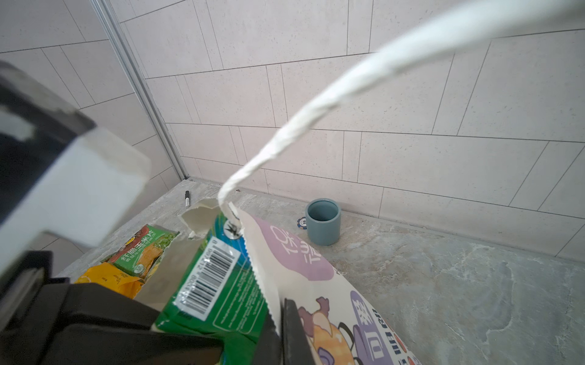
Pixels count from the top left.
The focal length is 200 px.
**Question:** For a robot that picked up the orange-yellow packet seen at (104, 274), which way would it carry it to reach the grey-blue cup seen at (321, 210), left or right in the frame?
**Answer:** Right.

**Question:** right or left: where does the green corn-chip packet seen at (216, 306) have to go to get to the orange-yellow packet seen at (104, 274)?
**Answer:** Left.

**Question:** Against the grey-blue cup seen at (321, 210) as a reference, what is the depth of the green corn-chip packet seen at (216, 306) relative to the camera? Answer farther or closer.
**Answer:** Closer.

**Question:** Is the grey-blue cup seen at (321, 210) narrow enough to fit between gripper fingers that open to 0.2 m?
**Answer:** Yes.

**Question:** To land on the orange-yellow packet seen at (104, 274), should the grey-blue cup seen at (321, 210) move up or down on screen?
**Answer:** Down.

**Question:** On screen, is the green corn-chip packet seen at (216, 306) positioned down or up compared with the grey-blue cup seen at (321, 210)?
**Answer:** Down.

